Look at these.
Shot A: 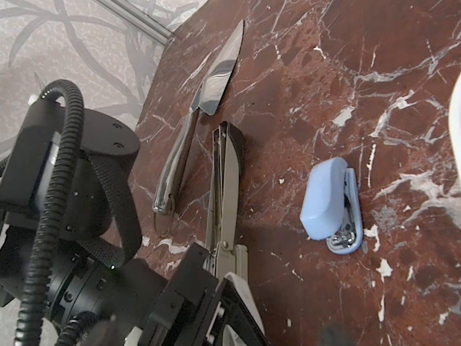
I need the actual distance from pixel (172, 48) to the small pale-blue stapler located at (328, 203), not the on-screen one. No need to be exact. roughly 64 cm
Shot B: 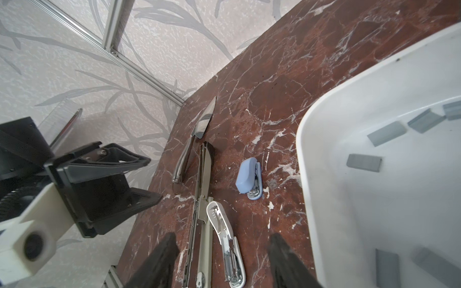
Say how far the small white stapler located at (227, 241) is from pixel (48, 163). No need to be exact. roughly 24 cm
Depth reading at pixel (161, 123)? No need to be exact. roughly 84 cm
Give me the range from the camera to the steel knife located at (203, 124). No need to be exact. roughly 52 cm
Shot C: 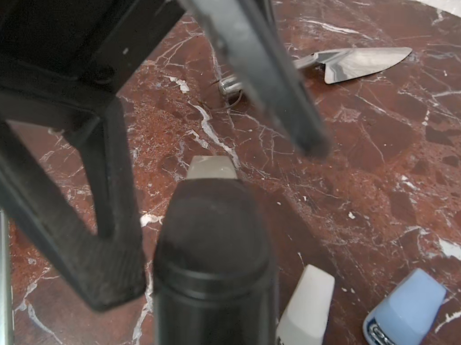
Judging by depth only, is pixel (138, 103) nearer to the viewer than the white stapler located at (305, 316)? no
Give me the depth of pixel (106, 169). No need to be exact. roughly 9 cm
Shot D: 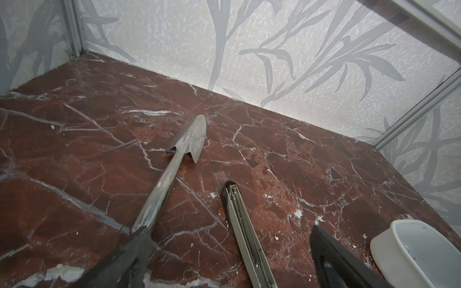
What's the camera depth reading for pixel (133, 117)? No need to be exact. roughly 34 cm
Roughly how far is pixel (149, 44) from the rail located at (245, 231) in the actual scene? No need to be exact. roughly 54 cm
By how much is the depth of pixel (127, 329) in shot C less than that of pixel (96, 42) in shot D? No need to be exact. 24 cm
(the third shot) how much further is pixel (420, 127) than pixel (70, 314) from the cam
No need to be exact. roughly 12 cm
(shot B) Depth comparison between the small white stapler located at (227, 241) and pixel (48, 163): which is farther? the small white stapler located at (227, 241)
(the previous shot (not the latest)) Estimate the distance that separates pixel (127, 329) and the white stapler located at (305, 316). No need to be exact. roughly 13 cm
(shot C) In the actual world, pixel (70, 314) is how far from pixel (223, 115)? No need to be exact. roughly 25 cm
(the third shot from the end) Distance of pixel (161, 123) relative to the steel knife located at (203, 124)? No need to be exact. roughly 42 cm
